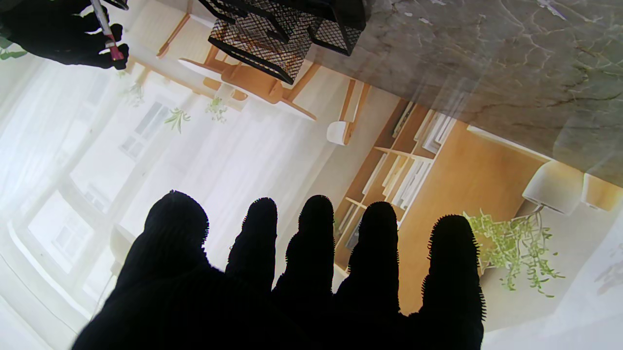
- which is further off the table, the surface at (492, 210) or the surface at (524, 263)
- the surface at (524, 263)
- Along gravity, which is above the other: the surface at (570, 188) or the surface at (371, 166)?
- the surface at (371, 166)
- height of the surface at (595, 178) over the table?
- 0.0 cm
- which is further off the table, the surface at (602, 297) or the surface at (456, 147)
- the surface at (602, 297)
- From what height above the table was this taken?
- 14.7 cm
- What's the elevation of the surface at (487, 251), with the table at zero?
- 18.3 cm
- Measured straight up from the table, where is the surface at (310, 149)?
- 16.7 cm
